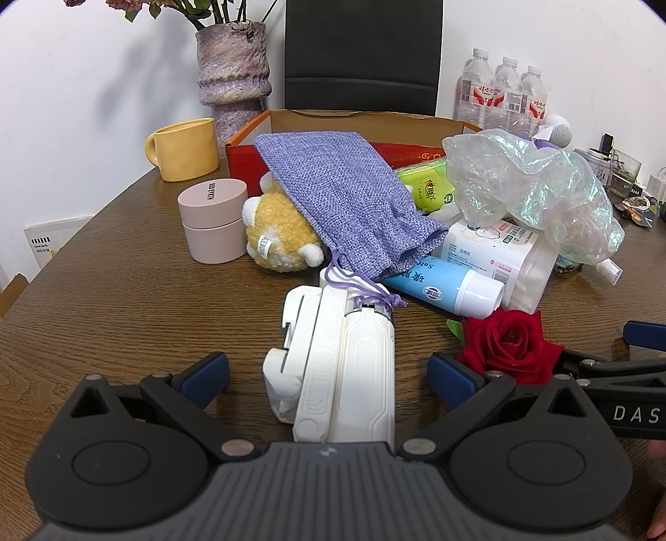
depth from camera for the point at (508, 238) about 0.18m
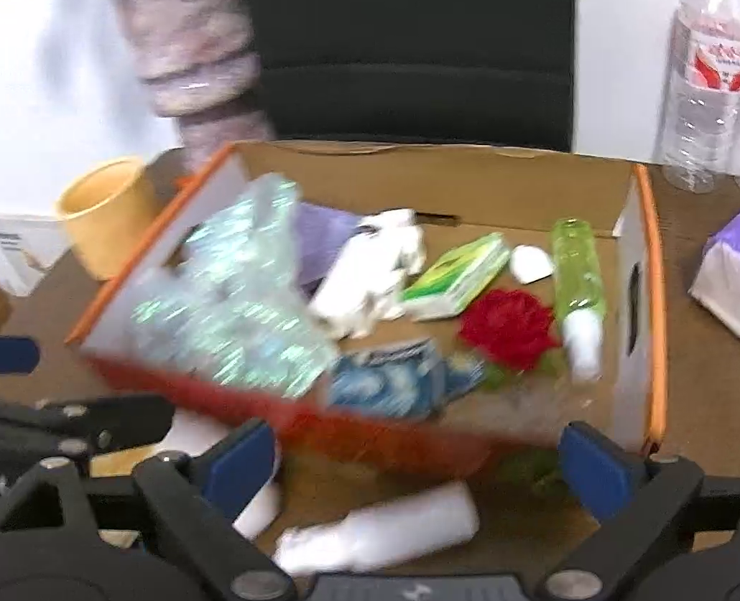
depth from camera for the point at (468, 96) about 0.35m
